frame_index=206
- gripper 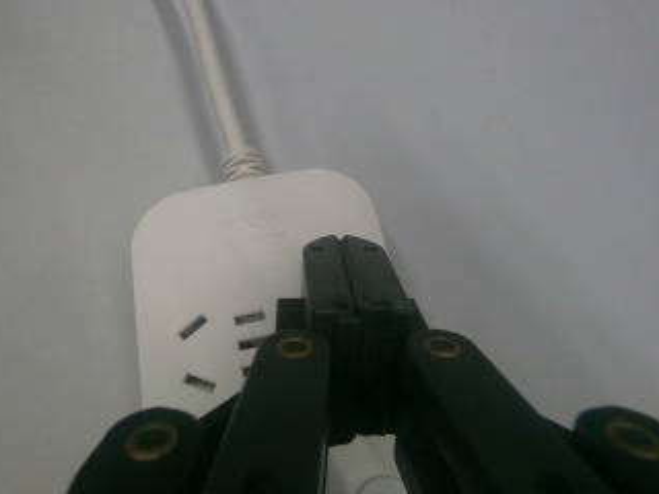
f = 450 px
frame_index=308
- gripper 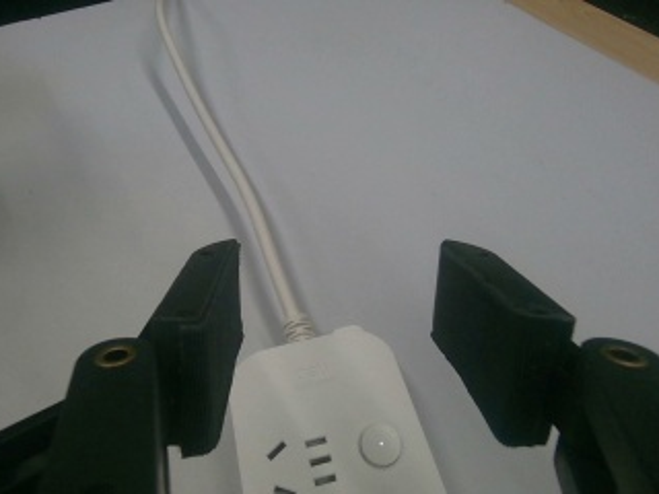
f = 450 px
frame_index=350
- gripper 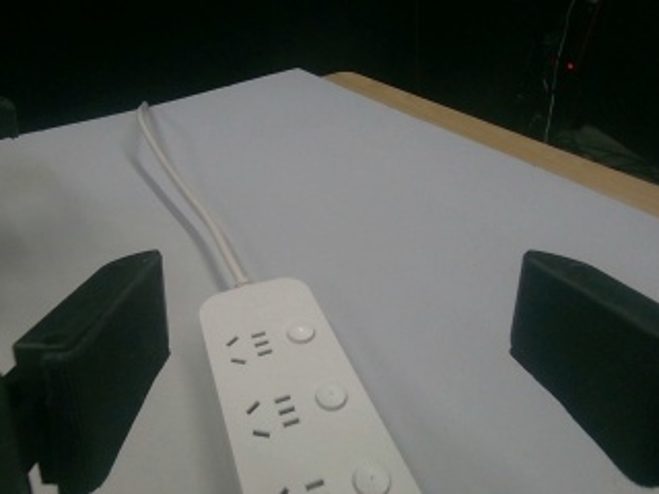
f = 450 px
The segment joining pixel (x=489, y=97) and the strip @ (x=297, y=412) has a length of 195.4 cm.
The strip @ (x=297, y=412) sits 20.5 cm from the camera.
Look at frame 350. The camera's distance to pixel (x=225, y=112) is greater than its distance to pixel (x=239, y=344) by 31.7 cm.
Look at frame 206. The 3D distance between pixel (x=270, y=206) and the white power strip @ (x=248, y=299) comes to 2.6 cm.
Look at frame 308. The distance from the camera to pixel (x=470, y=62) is 35.5 cm.
